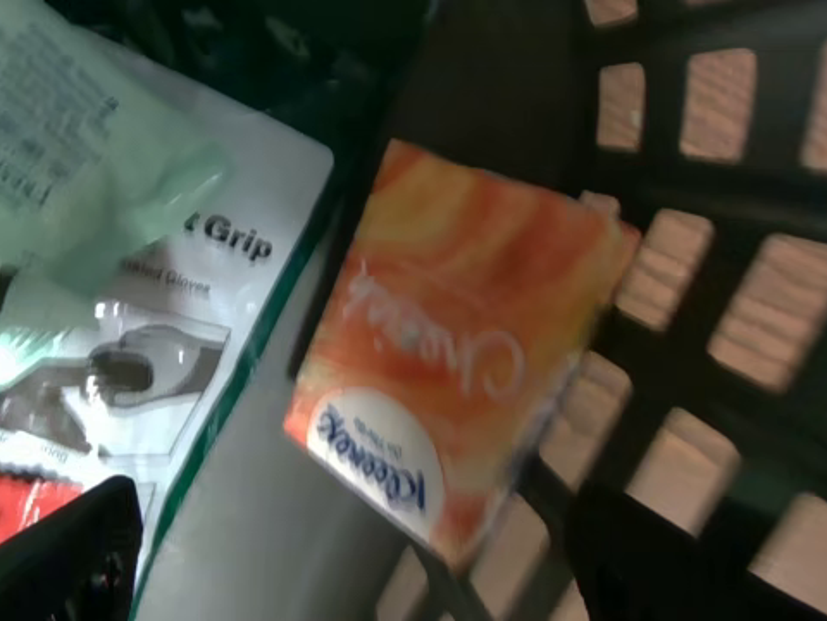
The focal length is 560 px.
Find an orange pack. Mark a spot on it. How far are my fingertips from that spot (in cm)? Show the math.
Where the fingertips would meet: pixel (345, 509), depth ≈ 9.5 cm
Orange pack: pixel (486, 264), depth ≈ 10.4 cm
Forward = object depth − fingertip depth = 10.4 − 9.5 = 0.9 cm
Right of the fingertips ≈ 2.6 cm
Down from the fingertips ≈ -4.2 cm
Distance = √(forward² + right² + down²) = √(0.9² + 2.6² + (-4.2)²) = 5.0 cm
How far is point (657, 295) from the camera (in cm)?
10.2
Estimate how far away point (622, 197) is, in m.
0.115
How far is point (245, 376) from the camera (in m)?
0.139
